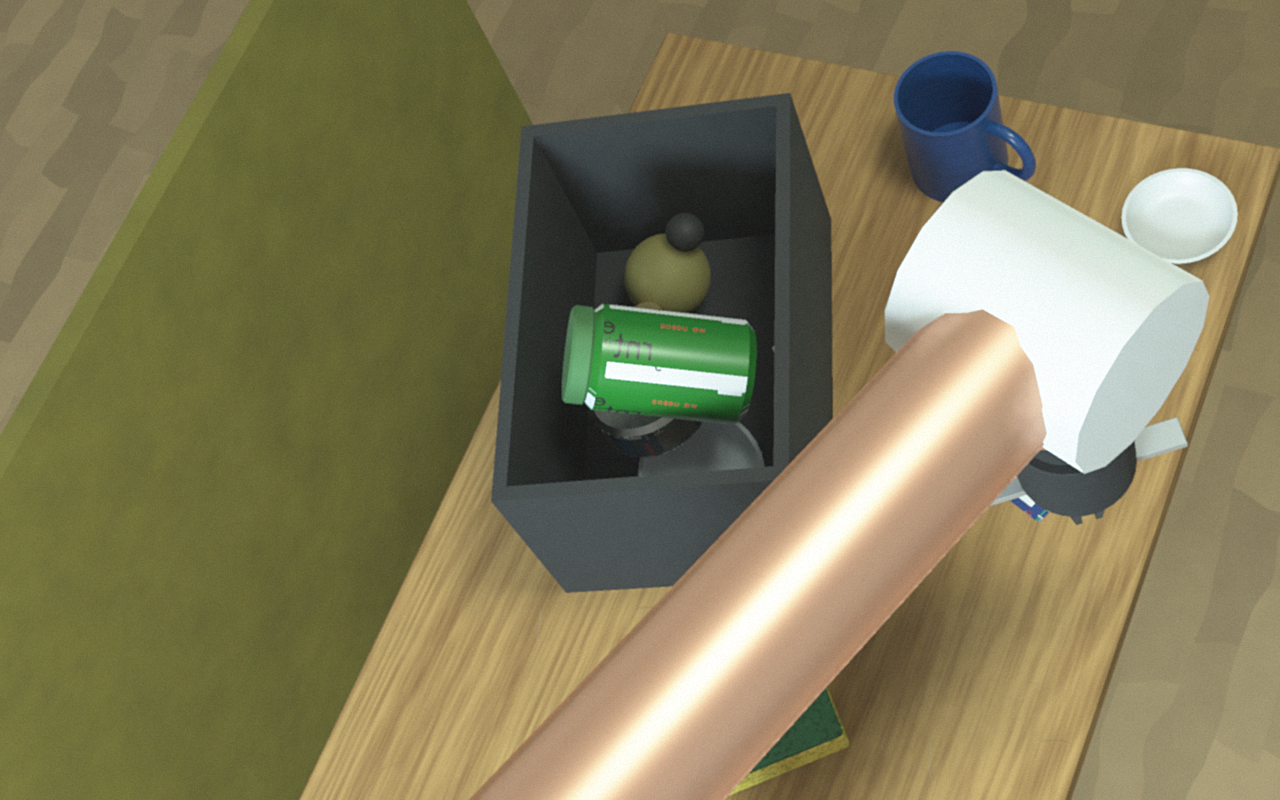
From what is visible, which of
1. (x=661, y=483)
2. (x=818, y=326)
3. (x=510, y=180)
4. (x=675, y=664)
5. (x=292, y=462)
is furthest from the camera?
(x=510, y=180)

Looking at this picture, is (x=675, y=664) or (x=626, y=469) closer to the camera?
(x=675, y=664)

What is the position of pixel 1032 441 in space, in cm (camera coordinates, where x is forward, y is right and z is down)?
(87.7, 18.3, 1.9)

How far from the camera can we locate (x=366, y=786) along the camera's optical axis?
136.1 centimetres

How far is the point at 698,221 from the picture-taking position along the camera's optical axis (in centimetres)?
140.5

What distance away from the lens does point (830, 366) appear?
140.5cm

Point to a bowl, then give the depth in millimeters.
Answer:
[1180, 215], 1392 millimeters

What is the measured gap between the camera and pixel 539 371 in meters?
1.34

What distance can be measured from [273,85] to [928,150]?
518 millimetres

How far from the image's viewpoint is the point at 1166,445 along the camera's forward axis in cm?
106.5

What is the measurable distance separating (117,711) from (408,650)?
0.28 metres

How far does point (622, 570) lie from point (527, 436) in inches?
4.94

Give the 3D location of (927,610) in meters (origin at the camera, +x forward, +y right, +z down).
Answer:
(1.310, 0.200, 0.147)

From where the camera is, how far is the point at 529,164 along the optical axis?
1360mm

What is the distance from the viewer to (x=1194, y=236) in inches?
54.36

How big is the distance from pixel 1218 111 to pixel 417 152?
1.21 meters

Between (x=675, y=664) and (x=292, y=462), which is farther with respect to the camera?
(x=292, y=462)

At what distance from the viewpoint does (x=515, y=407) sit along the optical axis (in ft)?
4.19
